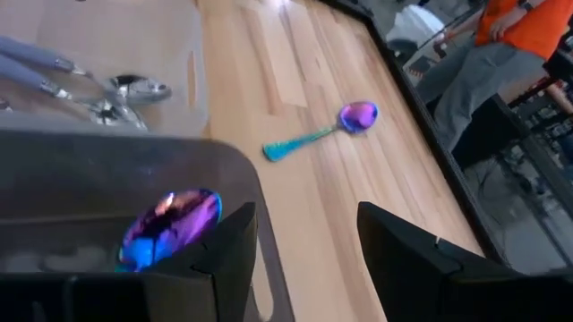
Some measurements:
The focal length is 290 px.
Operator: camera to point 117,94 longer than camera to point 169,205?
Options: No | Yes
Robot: Yes
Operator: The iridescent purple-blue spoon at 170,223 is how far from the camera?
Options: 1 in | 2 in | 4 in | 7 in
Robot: 7 in
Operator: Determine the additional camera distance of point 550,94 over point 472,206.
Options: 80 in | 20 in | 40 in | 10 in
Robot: 80 in
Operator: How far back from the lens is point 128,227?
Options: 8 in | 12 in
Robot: 8 in
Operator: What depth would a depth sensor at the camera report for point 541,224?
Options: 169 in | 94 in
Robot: 94 in
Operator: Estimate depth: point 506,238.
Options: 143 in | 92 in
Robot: 92 in
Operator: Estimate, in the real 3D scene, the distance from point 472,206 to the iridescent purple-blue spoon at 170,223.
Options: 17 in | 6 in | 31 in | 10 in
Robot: 17 in
